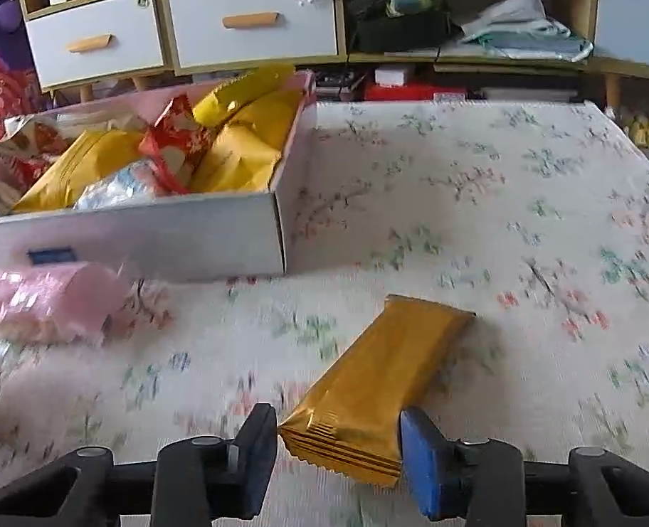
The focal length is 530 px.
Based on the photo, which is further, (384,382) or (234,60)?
(234,60)

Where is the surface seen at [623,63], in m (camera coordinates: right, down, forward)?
(0.638, -0.442, 0.954)

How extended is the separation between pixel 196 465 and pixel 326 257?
0.187 m

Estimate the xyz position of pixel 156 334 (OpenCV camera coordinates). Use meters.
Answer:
(-0.075, 0.031, 0.227)

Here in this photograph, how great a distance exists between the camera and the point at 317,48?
105.5 centimetres

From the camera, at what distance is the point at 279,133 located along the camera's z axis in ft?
0.948

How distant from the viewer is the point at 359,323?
0.737 ft

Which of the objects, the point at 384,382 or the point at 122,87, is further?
the point at 122,87

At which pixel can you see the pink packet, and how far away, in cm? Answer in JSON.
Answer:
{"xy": [40, 302], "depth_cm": 20.9}

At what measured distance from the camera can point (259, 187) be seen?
26.0 centimetres

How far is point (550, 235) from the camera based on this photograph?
268 millimetres

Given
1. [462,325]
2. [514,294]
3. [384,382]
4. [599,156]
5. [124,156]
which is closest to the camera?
[384,382]

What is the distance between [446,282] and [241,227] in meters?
0.098

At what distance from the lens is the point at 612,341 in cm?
20.1

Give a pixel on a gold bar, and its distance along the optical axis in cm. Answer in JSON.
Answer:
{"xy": [375, 380], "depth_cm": 14.9}

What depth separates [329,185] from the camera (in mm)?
327

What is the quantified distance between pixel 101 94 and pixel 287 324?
1.242m

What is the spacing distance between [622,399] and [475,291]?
8.5 centimetres

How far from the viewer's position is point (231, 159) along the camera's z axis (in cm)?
26.7
